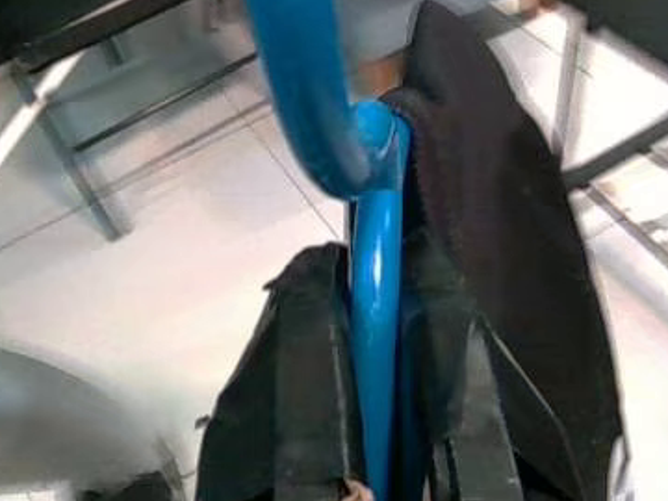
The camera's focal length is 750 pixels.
The picture puts the surface at [281, 284] at a depth of eighty-nine millimetres.
The difference in camera distance, the surface at [136, 475] minus the surface at [355, 192], is four hundred ninety-seven millimetres.
Seen from the camera, the surface at [273, 449] lies at a depth of sixty-eight millimetres.
The surface at [648, 130] appears at a camera distance of one thousand nineteen millimetres.
Checking the surface at [164, 195] against the surface at [425, 360], the farther from the camera turns out to be the surface at [164, 195].
Measured in 3D, the distance from the surface at [648, 130] to the surface at [281, 284] is one thousand thirty-eight millimetres.
